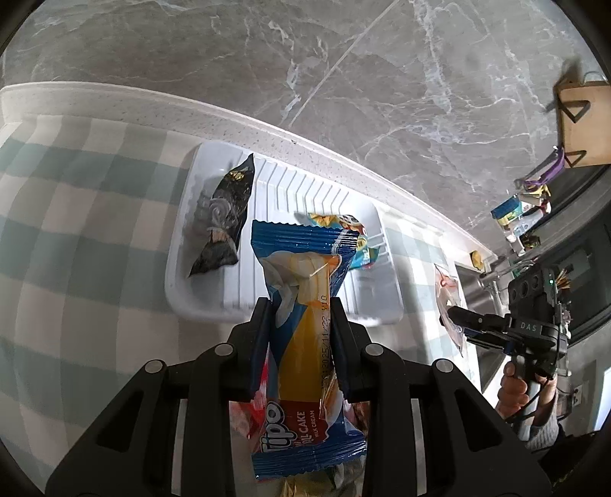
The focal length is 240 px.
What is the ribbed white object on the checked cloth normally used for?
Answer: Holding or carrying things
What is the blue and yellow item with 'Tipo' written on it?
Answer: It's a packaged Tipo cake snack.
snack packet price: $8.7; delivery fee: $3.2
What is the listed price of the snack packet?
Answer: $8.7
Pick the farther one: the light blue packet at <363, 249> or the grey marble floor at <306, 57>.
Answer: The light blue packet
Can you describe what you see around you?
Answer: I'm looking down at a table with a checked cloth, where my black gripper is around a blue and yellow snack packet. A white tray with a couple of packets in it sits beyond, against a grey marbled surface. On the right, a hand is holding another black gripper device.
